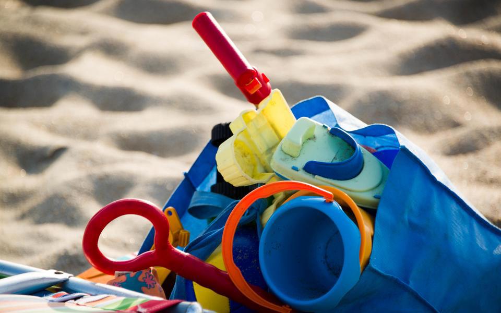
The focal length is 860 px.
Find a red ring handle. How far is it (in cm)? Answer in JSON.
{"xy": [114, 214], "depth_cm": 108.7}
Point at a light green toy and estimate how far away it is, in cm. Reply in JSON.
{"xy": [330, 161], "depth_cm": 118.5}
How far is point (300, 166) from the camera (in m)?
1.170
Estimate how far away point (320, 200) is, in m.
1.064
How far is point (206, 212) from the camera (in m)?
1.344
